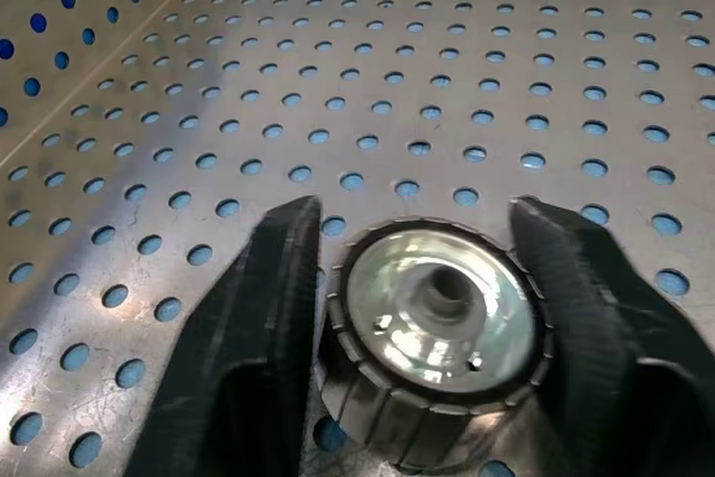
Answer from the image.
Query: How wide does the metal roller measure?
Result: 0.032 m
